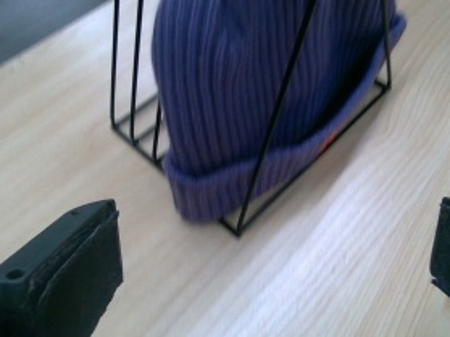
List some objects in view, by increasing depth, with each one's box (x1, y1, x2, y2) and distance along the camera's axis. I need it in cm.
purple knit beanie: [152, 0, 385, 221]; 16.0 cm
black wire basket: [110, 0, 392, 237]; 29.9 cm

